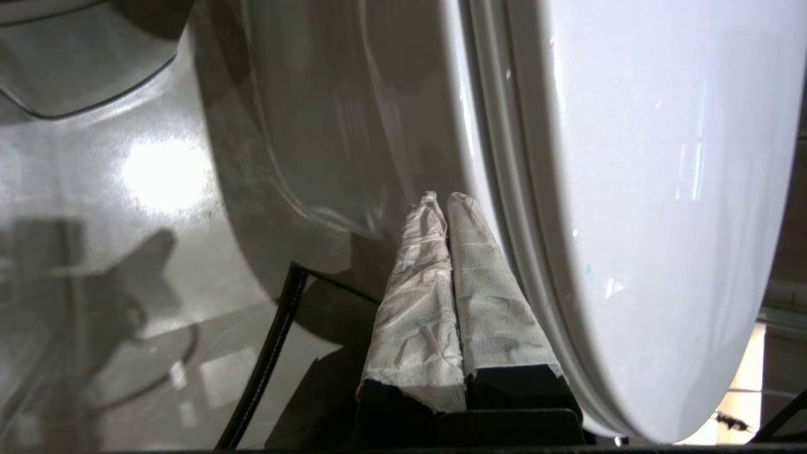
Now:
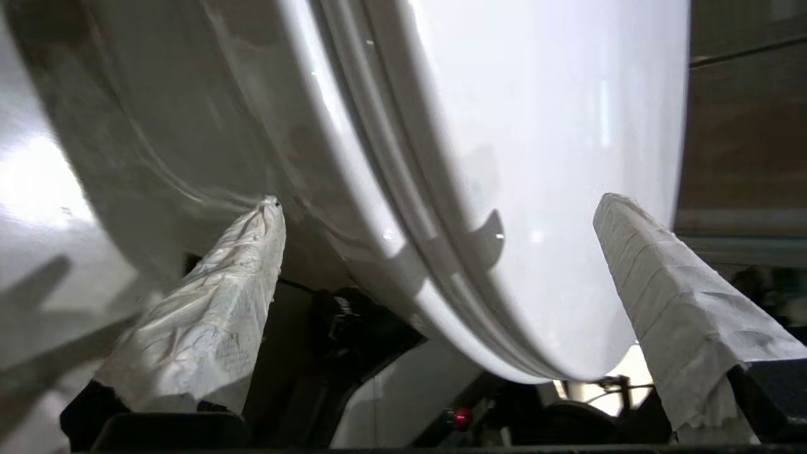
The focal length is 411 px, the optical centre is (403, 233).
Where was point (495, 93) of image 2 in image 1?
[610, 195]
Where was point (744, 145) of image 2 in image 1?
out of view
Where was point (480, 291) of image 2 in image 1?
[575, 346]
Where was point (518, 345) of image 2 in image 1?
[598, 397]
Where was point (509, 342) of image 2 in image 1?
[589, 392]
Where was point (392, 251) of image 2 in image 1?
hidden
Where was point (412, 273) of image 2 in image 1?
hidden
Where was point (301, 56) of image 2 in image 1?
[466, 155]
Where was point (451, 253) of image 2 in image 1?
[555, 313]
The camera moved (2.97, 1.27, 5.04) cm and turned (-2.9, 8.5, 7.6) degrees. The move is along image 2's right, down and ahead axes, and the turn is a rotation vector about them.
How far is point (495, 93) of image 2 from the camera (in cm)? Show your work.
In image 1: (610, 195)
Lens distortion: small
With the camera's turn undone = (610, 195) rotated by (2.9, -8.5, -7.6) degrees = (532, 155)
Shift in y = 155 - 93 = 62 px
Pixels from centre = 155 - 233 = -78 px
Depth = (focal length * move down - pixels from centre * move ahead) / shift = (411 * 1.27 - (-78) * 5.04) / 62 = (521.97 - (-393.12)) / 62 = 915.09 / 62 = 14.8 cm
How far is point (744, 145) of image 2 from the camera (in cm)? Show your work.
In image 1: out of view, so can't triangulate
Depth by eye ≈ 134.5 cm
